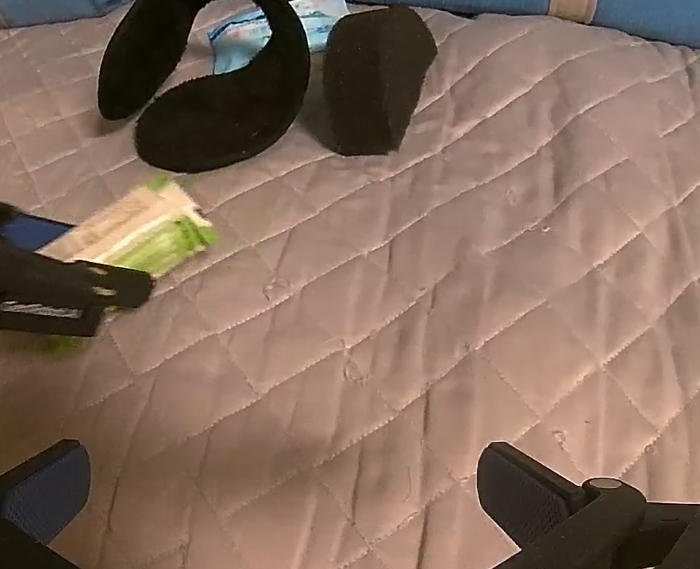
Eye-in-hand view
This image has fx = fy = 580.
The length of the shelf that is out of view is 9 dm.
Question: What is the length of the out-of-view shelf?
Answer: 9 dm

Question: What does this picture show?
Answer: A pinkish quilted cover with a curved black fuzzy item, a black block-like object and a light-blue packet on it, while a gripper at the left holds a green and white packet and another gripper's jaws show at the bottom.

Question: Do you think the light-blue packet at pixel (242, 39) or the black foam block at pixel (378, 82) is closer to the camera?
Answer: The black foam block.

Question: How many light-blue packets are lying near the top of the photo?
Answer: One

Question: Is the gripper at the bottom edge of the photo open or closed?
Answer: Open

